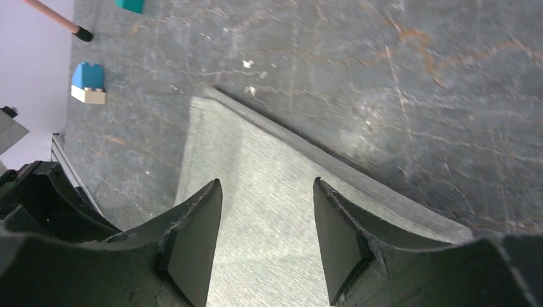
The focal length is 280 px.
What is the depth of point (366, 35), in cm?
18.0
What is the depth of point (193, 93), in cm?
30.4
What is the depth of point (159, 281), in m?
0.067
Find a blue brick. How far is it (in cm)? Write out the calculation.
Position in the image: (87, 78)
Edges: (73, 74), (103, 76)
Size in pixels = sqrt((103 - 73)^2 + (76 - 74)^2) = 30 px
True size ≈ 4.7 cm
Distance from the camera = focal length * true size / size in pixels = 280 * 4.7 / 30 = 43.9 cm
